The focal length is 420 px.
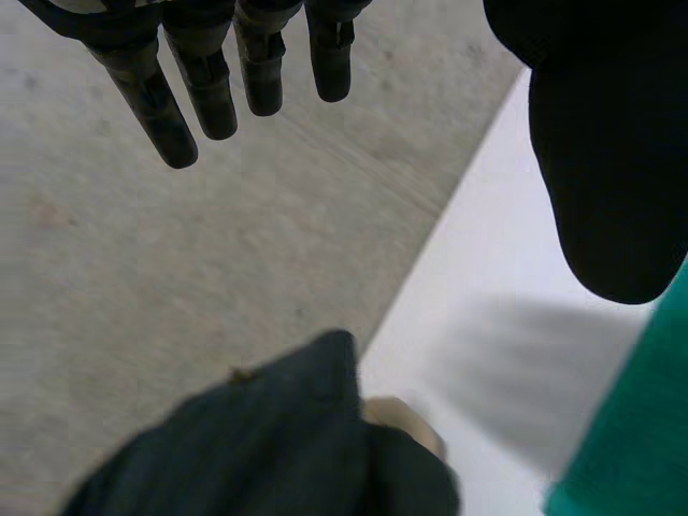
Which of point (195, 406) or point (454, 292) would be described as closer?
point (195, 406)

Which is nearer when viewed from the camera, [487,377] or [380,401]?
[487,377]

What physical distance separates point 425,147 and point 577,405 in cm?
41.5

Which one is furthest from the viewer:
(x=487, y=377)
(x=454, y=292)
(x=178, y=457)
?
(x=454, y=292)

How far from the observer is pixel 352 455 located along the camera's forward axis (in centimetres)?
21.3

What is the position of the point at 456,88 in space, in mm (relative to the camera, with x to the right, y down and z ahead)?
(150, -234, 567)

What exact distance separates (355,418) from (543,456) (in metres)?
0.10

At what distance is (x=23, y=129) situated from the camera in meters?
0.46

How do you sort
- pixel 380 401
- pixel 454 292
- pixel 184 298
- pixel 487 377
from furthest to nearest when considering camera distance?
pixel 184 298 > pixel 454 292 > pixel 380 401 > pixel 487 377

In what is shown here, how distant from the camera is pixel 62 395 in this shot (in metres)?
0.47

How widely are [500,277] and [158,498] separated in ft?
0.90

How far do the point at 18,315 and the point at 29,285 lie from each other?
3.5 cm

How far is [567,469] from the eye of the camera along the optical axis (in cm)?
19.3

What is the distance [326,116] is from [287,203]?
0.12 m

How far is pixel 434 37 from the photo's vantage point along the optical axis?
560 millimetres

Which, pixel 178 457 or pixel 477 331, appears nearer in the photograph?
pixel 178 457

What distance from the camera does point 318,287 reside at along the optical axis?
0.53 meters

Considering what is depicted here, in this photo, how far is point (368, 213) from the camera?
54.4 cm

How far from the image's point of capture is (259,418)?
8.61 inches

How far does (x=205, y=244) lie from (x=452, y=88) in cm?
38.1

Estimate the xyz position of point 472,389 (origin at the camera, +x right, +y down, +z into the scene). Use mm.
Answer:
(88, 89, 292)

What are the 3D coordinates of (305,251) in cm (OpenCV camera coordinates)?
(-4.9, -1.3, 52.8)

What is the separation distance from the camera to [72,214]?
1.552 feet
